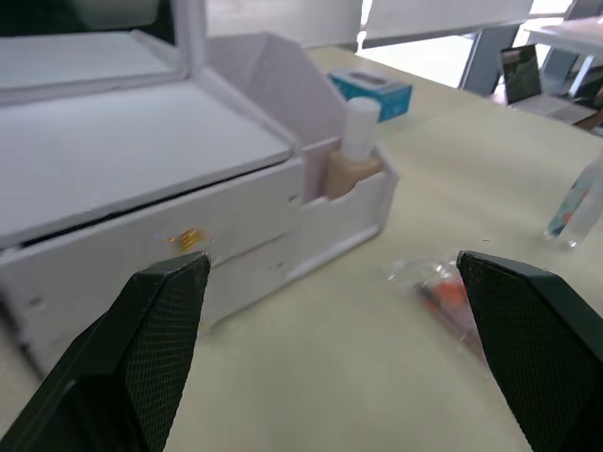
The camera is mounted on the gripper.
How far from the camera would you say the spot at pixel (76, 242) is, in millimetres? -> About 153 mm.
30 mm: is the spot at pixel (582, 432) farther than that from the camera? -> Yes.
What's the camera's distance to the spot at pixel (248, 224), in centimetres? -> About 21.4 cm.
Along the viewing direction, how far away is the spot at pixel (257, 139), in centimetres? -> About 21.6 cm.
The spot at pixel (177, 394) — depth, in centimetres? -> About 7.5 cm.
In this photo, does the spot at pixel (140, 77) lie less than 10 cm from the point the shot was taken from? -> No.
